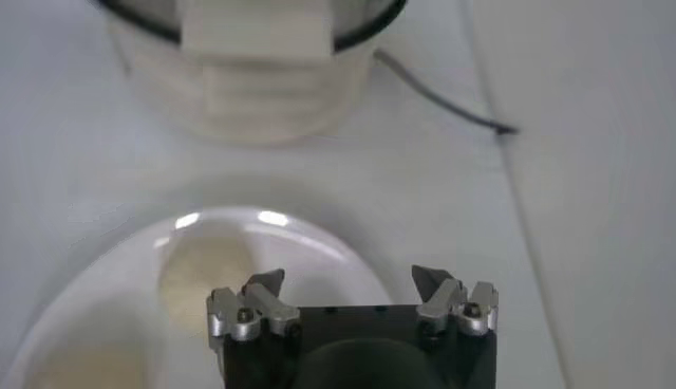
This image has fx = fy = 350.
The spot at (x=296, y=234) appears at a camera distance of 331 mm.
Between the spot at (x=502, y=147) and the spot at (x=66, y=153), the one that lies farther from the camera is the spot at (x=502, y=147).
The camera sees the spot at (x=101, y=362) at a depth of 274 mm.
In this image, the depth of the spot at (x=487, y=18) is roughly 500 mm.
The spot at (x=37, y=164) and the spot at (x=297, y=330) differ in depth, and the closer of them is the spot at (x=297, y=330).
